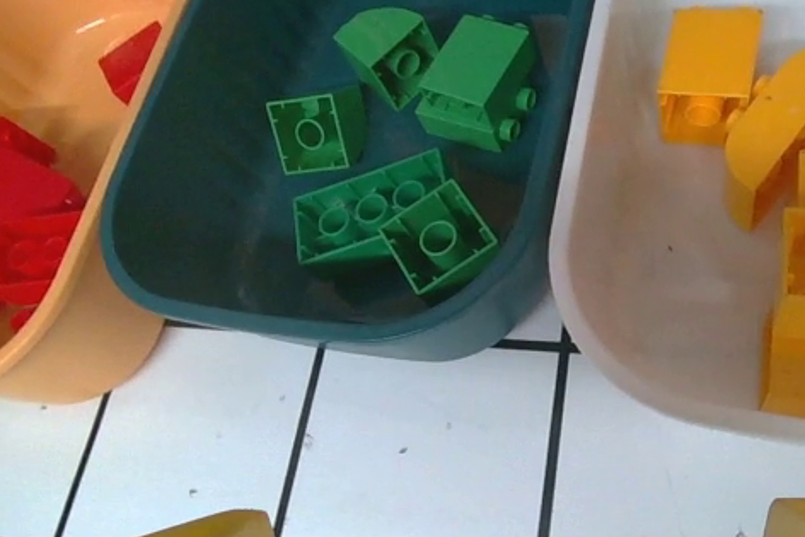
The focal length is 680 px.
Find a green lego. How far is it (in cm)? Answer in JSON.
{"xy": [476, 94], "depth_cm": 25.8}
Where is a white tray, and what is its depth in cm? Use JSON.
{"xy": [662, 287], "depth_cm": 24.1}
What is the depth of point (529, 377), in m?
0.245
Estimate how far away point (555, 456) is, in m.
0.232
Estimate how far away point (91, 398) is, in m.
0.285
